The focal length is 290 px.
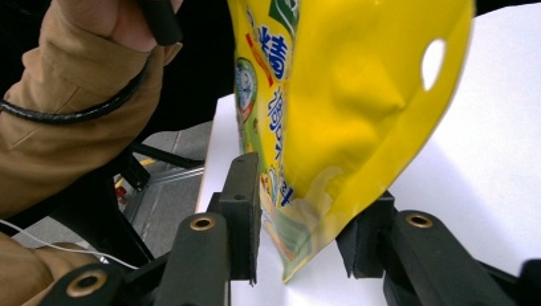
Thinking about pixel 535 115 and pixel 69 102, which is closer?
pixel 535 115

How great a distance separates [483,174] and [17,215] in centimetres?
45.8

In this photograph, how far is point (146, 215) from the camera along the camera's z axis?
1.321m

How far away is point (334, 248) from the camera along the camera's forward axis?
0.205 metres

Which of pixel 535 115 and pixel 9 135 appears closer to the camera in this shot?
pixel 535 115

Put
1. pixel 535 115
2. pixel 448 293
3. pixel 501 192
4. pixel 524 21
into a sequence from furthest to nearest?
pixel 524 21
pixel 535 115
pixel 501 192
pixel 448 293

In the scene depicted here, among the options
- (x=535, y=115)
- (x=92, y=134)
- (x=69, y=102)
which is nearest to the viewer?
(x=535, y=115)

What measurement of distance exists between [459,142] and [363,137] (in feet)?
0.721

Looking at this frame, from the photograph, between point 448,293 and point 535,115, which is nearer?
point 448,293

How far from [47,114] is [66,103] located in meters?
0.025

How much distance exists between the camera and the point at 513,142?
8.70 inches

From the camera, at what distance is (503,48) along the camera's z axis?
12.02 inches

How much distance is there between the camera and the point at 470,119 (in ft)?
0.823

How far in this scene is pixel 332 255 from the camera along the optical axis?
0.665ft

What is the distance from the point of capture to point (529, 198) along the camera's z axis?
0.188 metres

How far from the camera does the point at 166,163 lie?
1.557m

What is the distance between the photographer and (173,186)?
1.422 meters

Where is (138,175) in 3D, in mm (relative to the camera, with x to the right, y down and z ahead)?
(-673, 115, 1465)

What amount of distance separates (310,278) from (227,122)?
23.4 cm

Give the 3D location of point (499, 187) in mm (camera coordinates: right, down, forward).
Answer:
(159, 24, 199)

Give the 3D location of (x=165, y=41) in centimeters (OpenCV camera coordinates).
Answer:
(-8.9, -9.4, 24.2)

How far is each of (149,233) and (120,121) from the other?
108.2 centimetres

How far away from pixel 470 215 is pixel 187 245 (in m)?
0.202
